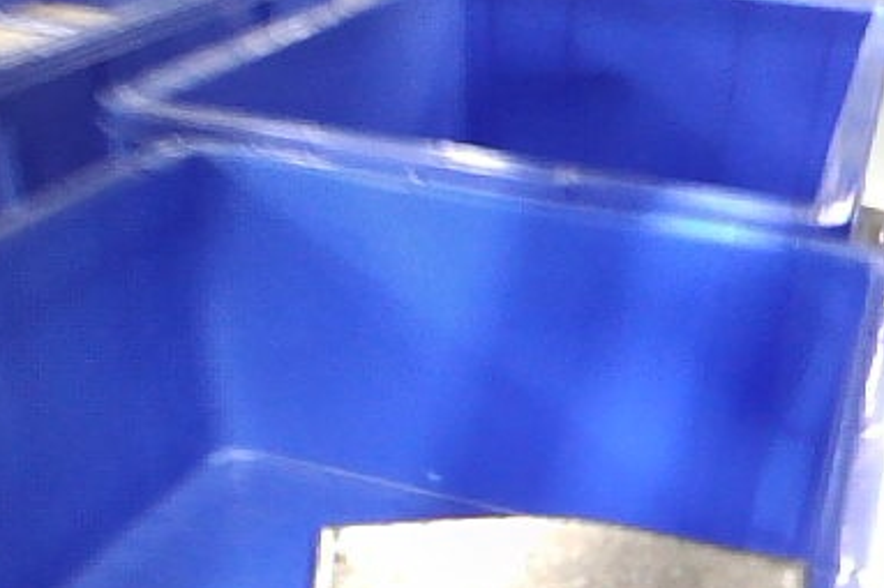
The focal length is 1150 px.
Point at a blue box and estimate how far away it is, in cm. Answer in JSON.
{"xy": [79, 436], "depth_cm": 47.0}
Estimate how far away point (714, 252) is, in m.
0.448
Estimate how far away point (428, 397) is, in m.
0.528
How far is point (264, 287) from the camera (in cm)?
52.5
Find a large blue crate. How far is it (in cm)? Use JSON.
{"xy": [624, 91], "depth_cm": 89.0}
